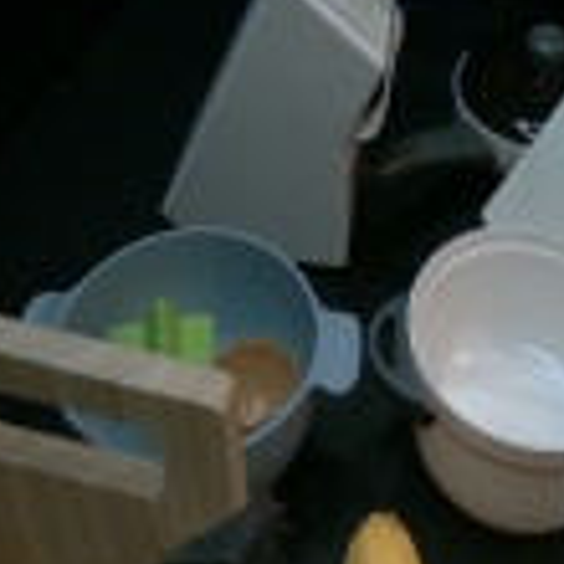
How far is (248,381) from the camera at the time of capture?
0.381 meters

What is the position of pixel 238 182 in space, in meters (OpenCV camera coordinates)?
(-0.022, -0.040, 0.458)

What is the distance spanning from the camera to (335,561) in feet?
1.169

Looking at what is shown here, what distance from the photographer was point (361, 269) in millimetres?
475

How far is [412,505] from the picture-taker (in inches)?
14.65

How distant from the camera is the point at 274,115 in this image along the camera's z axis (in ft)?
1.421

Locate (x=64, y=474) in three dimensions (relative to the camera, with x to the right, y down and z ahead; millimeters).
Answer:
(-77, 52, 299)

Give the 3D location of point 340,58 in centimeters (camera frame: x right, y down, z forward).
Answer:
(3.0, -8.3, 41.0)

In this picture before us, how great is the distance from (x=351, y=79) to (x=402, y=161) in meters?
0.077

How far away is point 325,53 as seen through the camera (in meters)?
0.410

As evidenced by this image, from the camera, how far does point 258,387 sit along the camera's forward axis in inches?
14.90

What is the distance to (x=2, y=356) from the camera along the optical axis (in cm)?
27.2

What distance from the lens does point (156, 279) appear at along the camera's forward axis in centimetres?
41.0
